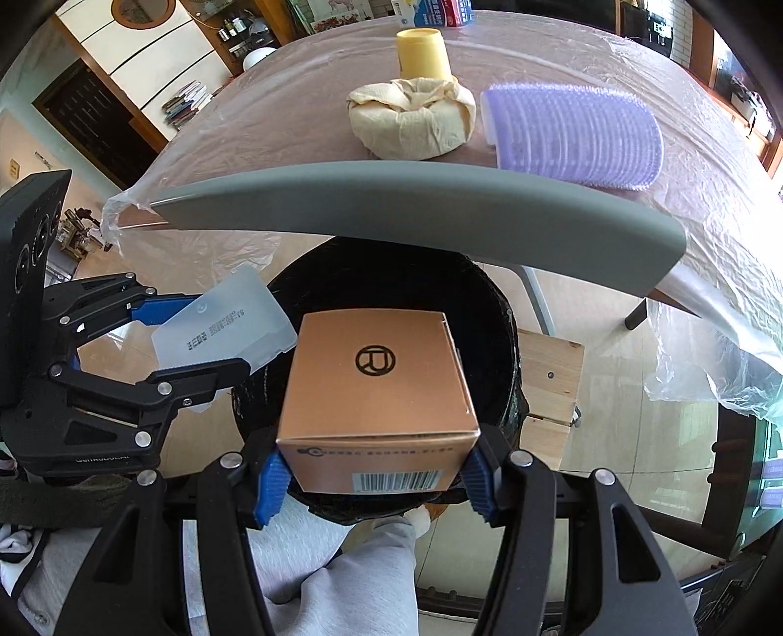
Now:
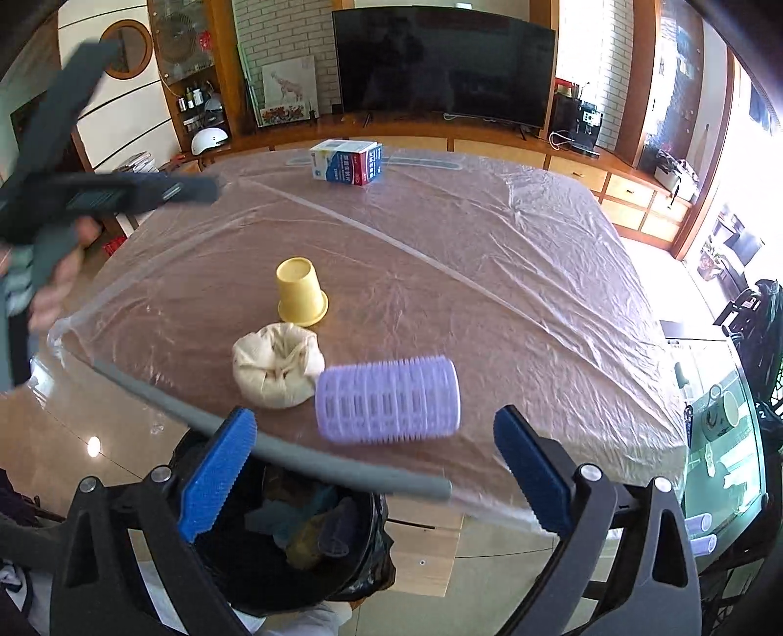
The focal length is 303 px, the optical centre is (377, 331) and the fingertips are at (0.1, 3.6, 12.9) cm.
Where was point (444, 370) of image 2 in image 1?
[643, 110]
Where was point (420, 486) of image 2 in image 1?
[659, 222]
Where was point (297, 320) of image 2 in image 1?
[427, 76]
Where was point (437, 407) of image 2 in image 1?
[642, 145]
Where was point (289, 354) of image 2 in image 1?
[428, 94]
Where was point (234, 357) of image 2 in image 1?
[353, 102]
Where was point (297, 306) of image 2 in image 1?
[426, 61]
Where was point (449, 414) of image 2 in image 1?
[653, 158]
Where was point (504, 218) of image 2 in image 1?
[614, 58]
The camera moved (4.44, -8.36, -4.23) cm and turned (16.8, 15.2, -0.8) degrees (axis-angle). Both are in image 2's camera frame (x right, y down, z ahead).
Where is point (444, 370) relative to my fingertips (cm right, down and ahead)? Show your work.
In image 1: (643, 110)
Lens distortion: too large to triangulate
Depth by eye ≈ 14.6 cm
Right of the camera = (x - centre x) * depth / focal length = (444 - 377) * 14.6 / 303 = 3.2 cm
Down from the camera = (y - centre y) * depth / focal length = (370 - 331) * 14.6 / 303 = 1.9 cm
Offset = (right, down, depth) - fingertips = (3.2, 1.9, 14.6) - (0.1, 3.6, 12.9) = (3.1, -1.7, 1.7) cm
Would closing now pinch that exact spot? no
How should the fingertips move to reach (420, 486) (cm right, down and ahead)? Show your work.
In image 1: (659, 222)
Lens distortion: too large to triangulate
Depth by eye ≈ 12.7 cm
Right of the camera ≈ 2.0 cm
Down from the camera ≈ 7.2 cm
Offset = (right, down, depth) - fingertips = (2.0, 7.2, 12.7) - (0.1, 3.6, 12.9) = (1.9, 3.6, -0.2) cm
Would closing now pinch that exact spot? no
